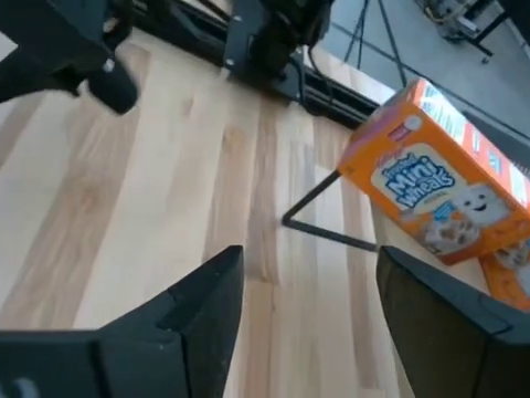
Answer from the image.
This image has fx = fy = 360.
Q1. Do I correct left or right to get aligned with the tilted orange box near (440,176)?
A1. right

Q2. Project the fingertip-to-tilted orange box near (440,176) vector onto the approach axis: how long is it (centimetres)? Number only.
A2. 12.8

